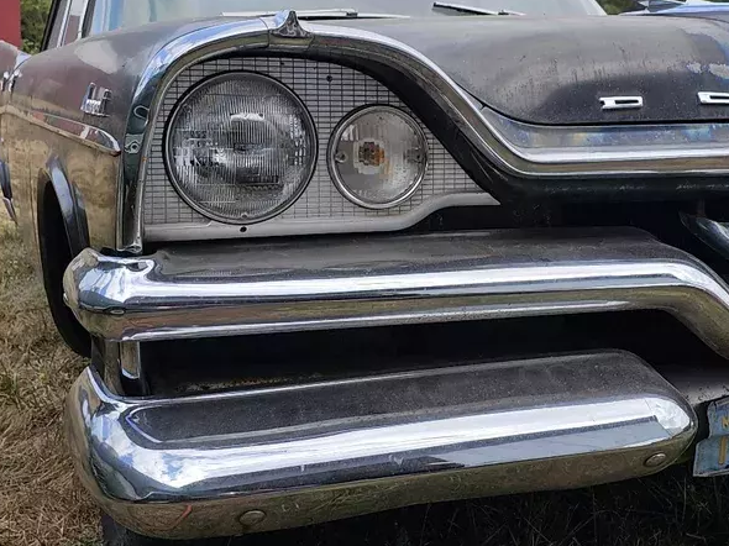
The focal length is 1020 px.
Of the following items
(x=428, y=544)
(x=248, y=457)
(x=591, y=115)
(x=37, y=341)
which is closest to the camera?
(x=248, y=457)

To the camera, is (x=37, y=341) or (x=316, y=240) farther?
(x=37, y=341)

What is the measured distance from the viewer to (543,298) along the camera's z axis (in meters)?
1.63

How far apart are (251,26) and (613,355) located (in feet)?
2.72

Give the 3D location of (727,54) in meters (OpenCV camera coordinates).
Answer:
(0.69, -0.42, 1.86)

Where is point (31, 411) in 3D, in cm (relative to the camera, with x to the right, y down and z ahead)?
(-97, 41, 317)

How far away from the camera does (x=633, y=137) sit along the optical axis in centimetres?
173

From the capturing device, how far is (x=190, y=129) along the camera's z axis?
5.40 feet

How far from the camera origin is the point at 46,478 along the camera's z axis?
9.10 ft

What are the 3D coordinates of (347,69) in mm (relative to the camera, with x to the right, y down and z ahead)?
(-27, -342, 1706)

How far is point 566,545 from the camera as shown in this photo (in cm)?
225

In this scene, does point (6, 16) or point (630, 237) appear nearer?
point (630, 237)

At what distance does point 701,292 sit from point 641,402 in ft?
0.70

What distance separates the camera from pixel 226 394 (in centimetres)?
158

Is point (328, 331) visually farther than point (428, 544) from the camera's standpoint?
No

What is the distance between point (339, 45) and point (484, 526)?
125 cm

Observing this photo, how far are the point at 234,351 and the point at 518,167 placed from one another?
0.57 meters

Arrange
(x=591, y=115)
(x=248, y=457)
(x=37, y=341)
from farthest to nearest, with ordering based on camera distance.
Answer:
(x=37, y=341) > (x=591, y=115) > (x=248, y=457)

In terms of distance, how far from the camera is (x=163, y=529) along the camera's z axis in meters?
1.51

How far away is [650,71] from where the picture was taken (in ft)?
5.91

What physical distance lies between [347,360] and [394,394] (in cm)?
19

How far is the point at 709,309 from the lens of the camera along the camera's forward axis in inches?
66.7

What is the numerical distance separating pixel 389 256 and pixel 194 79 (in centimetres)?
41
